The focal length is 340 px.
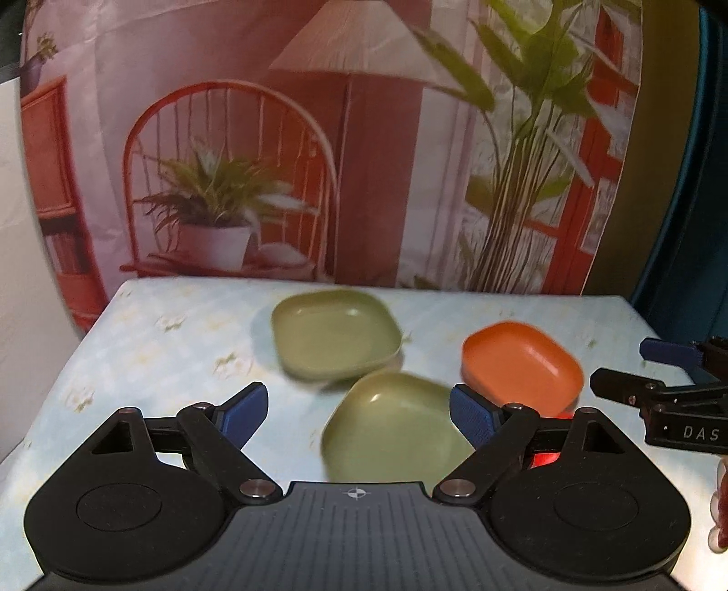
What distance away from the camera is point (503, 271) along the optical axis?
579mm

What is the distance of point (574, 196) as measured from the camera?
0.484 m

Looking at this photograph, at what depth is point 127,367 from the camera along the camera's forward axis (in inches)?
13.61

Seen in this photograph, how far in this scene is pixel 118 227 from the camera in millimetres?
547

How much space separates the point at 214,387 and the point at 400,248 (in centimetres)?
37.5

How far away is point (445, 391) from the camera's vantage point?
0.319 m

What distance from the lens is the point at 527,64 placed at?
367 millimetres

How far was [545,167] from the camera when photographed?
46.0 cm

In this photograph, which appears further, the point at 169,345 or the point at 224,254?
the point at 224,254

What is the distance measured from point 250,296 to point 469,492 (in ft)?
1.537

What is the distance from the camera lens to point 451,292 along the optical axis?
0.543 m

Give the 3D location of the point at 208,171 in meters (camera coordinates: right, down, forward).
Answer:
(-0.246, -0.223, 0.490)

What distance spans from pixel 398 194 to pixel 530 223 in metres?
0.236

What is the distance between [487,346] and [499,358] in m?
0.021

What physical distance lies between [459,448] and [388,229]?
373mm

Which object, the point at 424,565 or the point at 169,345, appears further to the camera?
the point at 169,345

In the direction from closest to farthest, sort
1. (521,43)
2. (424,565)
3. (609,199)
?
1. (424,565)
2. (521,43)
3. (609,199)

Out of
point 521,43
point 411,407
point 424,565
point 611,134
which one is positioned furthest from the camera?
point 611,134

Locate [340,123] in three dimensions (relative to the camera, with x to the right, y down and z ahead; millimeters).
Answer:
(-25, -269, 447)

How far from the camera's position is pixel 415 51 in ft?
1.230

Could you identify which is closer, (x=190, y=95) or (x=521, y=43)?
(x=521, y=43)

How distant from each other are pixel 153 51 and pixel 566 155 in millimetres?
700

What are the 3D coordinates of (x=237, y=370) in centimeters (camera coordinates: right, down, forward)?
(-13.6, 7.2, 36.5)
